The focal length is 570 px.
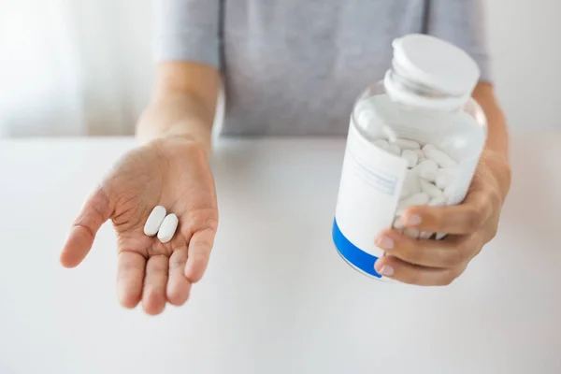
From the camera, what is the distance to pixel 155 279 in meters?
0.46

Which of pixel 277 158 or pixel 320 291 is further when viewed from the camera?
pixel 277 158

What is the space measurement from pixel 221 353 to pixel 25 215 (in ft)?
0.96

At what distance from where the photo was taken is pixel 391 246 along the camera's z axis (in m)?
0.45

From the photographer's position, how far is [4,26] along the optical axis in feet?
2.70

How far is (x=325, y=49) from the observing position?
30.9 inches

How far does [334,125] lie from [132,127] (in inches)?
19.9

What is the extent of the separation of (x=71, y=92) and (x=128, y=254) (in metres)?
0.58

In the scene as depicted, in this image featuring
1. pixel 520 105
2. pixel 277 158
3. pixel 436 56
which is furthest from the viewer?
pixel 520 105

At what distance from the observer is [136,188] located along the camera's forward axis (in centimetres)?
54

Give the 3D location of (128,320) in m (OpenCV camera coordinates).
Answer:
(-0.14, 0.13, 0.54)

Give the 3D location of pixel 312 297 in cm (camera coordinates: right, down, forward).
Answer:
(3, 11, 57)

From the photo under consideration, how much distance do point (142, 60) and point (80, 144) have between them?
0.37m

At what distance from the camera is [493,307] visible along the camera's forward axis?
0.57 metres

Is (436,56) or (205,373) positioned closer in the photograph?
(436,56)

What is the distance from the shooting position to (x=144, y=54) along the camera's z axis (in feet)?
3.50

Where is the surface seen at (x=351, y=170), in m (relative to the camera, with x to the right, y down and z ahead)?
(0.06, -0.01, 0.45)

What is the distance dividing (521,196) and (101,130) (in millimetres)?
791

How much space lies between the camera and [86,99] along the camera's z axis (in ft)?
3.48

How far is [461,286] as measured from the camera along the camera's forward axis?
59 centimetres

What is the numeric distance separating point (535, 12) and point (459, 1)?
0.35 meters

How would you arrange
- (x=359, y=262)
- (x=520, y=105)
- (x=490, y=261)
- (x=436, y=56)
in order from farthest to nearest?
(x=520, y=105) → (x=490, y=261) → (x=359, y=262) → (x=436, y=56)
